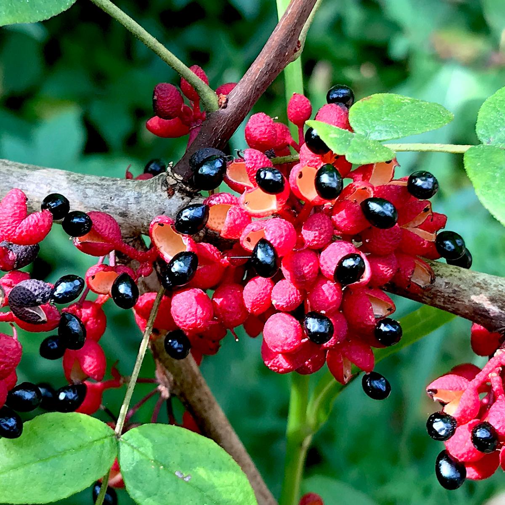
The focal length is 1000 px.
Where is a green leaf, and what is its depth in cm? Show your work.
Position in the image: (395, 116)
Opposite edges: (349, 117), (453, 116)
Size in pixels = √((453 − 349)² + (117 − 116)²) = 104 px
Physical size ≈ 1.1 cm
Distance from the camera = focal length × physical size / size in pixels = 1000 × 1.1 / 104 = 10.6 cm
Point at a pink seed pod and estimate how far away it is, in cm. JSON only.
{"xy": [365, 307], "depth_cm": 10.7}
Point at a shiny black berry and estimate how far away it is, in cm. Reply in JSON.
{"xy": [207, 168], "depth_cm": 10.7}
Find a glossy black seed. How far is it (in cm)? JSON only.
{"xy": [264, 259], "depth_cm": 10.2}
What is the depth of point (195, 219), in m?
0.105
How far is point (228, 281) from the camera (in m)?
0.113
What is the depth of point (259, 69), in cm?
11.3
